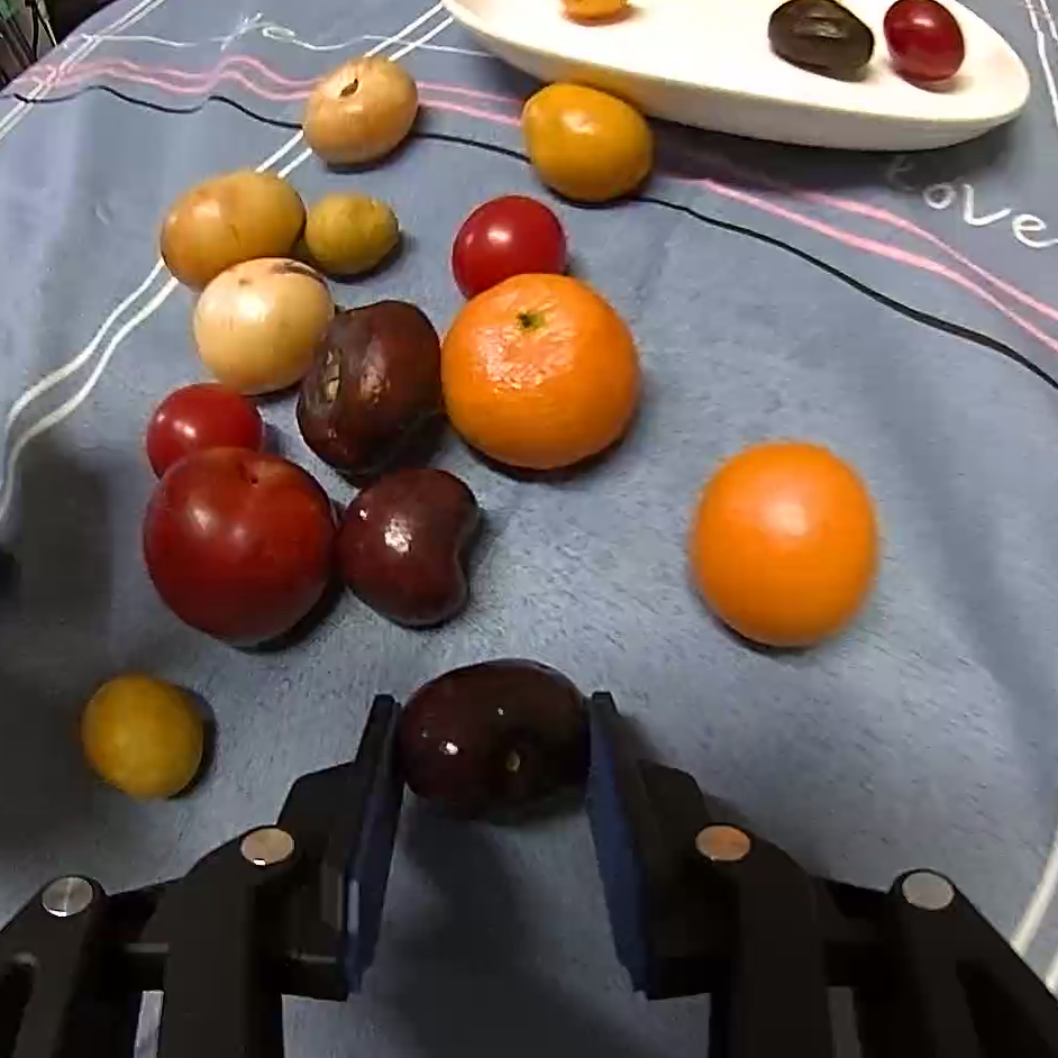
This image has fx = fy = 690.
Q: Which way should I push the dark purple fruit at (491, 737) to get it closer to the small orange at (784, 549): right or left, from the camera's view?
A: right
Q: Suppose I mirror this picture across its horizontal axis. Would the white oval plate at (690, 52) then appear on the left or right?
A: right
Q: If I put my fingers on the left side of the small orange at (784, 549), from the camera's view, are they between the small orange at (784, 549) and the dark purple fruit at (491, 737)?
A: yes
